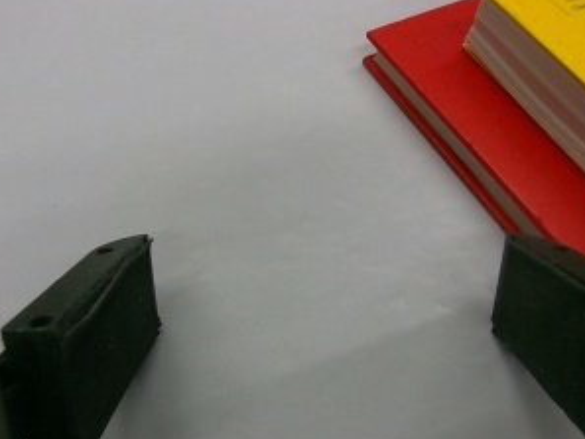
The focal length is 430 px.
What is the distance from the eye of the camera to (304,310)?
0.103 meters

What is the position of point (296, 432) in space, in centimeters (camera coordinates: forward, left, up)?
(9.0, -0.1, -4.5)

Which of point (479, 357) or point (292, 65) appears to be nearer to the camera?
point (479, 357)

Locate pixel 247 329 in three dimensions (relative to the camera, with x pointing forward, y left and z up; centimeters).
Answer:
(10.1, 1.1, -2.6)

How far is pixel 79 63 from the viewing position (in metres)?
0.149

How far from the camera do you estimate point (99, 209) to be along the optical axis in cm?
11.8

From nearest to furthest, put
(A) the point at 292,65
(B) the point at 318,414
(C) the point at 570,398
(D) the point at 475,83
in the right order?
(C) the point at 570,398
(B) the point at 318,414
(D) the point at 475,83
(A) the point at 292,65

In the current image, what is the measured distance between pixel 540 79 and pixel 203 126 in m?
0.094

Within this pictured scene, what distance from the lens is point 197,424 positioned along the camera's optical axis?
91 millimetres

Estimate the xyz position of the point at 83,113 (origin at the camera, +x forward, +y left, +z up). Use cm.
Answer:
(13.7, 6.7, 3.4)

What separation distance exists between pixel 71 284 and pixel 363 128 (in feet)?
0.306

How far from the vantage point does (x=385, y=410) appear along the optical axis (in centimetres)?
9.2

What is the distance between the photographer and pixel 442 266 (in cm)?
10.9

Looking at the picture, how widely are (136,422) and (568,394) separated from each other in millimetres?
83

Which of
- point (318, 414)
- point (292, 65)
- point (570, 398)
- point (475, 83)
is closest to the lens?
point (570, 398)

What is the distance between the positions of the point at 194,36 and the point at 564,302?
0.141 meters

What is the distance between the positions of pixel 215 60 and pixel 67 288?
10.4cm

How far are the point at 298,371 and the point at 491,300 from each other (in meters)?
0.050

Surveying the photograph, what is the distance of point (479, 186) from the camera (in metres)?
0.117

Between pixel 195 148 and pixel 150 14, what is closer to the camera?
pixel 195 148

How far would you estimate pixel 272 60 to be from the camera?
0.485ft

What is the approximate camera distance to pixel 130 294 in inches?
3.06
